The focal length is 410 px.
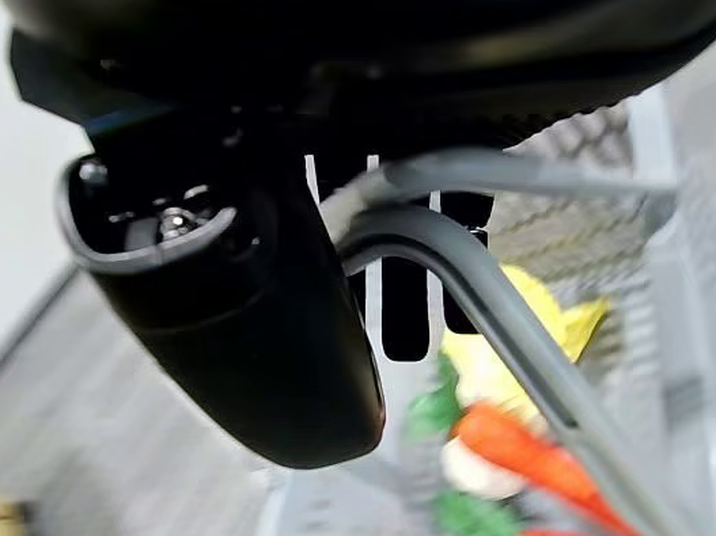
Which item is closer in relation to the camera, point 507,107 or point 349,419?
point 507,107

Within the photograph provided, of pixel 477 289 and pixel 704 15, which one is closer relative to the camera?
pixel 704 15

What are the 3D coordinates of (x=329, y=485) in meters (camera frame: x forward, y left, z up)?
(0.284, 0.020, -0.152)

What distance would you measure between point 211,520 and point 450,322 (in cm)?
97.4

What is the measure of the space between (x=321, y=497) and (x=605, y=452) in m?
0.222

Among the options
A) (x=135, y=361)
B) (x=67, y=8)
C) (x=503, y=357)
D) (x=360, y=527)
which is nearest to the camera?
(x=67, y=8)

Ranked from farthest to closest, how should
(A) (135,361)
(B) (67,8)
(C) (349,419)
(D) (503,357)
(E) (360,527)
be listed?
1. (A) (135,361)
2. (E) (360,527)
3. (D) (503,357)
4. (C) (349,419)
5. (B) (67,8)

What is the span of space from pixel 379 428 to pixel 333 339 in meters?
0.032

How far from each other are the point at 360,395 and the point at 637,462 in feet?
0.311

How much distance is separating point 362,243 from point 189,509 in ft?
3.480

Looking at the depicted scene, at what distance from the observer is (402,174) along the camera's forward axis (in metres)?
0.082

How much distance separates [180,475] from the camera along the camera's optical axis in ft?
3.232

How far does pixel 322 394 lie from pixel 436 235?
1.56 inches

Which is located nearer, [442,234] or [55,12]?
[55,12]

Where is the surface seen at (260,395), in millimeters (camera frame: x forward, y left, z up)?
(63, 15, -20)

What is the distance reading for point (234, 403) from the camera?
64 mm

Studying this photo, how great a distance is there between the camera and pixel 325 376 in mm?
65

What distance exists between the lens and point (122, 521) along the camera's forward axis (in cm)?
99.6

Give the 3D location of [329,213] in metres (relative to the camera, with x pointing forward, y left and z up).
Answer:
(0.095, 0.006, 0.013)

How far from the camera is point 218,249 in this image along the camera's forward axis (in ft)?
0.160

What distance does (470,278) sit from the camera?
85 millimetres

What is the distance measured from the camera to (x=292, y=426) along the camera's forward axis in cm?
7.0

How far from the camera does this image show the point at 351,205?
9.4 centimetres
